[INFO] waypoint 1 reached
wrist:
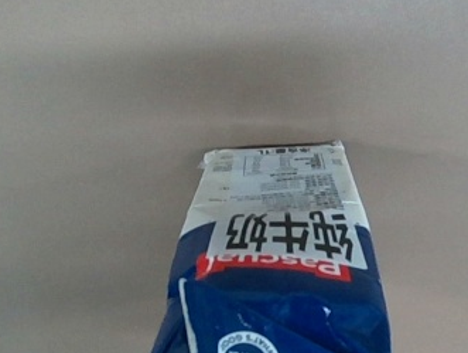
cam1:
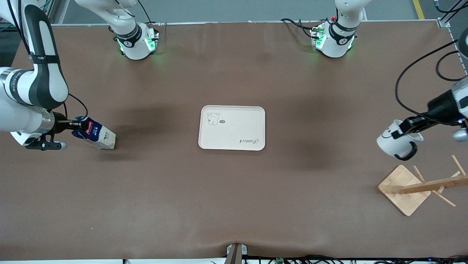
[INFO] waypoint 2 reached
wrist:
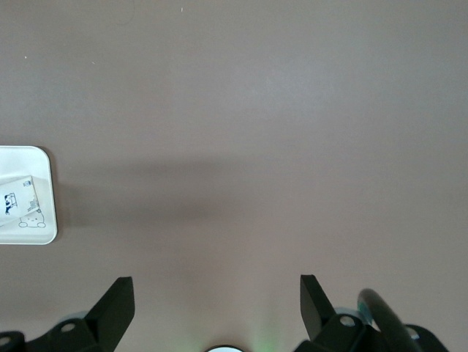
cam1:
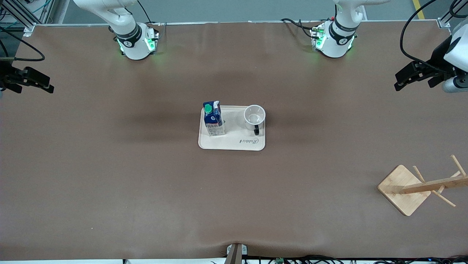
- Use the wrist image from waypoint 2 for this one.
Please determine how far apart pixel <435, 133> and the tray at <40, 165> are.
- 0.832 m
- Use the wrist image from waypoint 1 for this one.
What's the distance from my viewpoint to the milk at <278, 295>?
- 0.143 m
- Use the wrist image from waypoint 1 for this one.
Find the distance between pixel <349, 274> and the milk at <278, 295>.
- 0.025 m
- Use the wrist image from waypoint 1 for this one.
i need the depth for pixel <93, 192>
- 0.336 m
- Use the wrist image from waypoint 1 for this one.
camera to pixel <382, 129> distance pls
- 0.298 m
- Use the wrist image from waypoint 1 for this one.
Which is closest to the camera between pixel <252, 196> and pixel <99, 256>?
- Pixel <252, 196>
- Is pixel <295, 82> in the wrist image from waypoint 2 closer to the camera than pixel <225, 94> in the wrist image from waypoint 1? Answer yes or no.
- No
